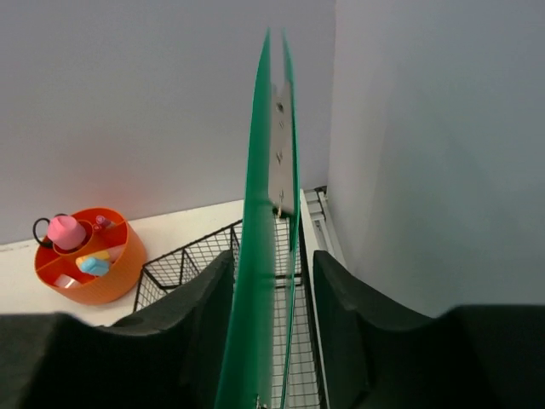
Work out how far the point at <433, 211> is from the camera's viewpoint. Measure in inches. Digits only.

11.2

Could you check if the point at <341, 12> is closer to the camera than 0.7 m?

Yes

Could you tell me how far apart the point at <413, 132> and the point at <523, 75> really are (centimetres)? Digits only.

12.2

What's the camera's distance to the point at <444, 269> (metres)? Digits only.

0.282

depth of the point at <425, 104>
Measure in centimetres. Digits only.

26.9

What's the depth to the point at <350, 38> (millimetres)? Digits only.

401

